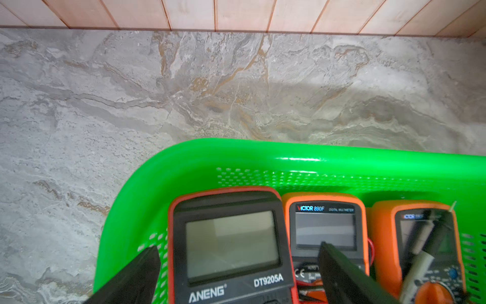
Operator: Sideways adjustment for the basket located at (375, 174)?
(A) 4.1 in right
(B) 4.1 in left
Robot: A
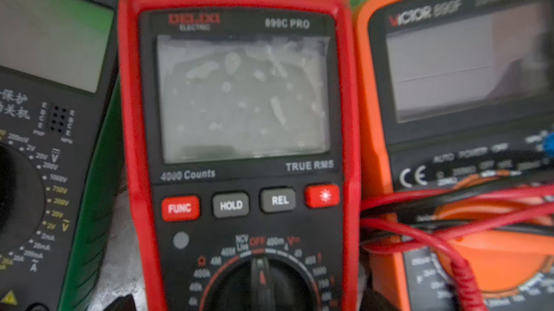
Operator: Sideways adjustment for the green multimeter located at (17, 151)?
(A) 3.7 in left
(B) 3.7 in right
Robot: A
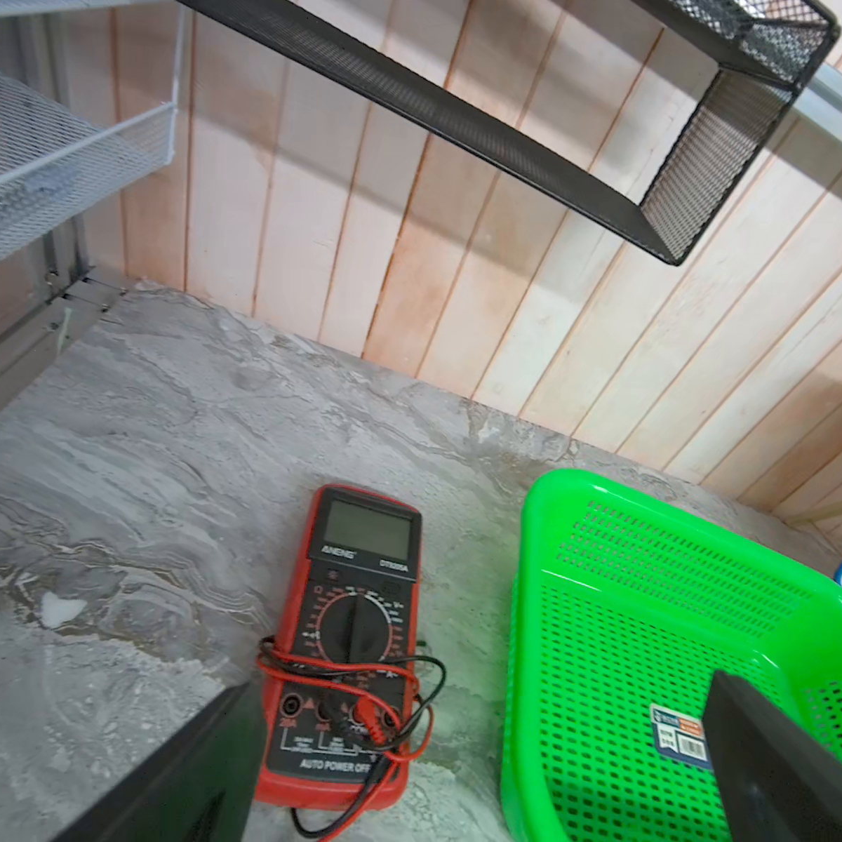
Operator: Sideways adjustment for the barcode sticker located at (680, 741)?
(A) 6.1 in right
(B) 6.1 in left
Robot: A
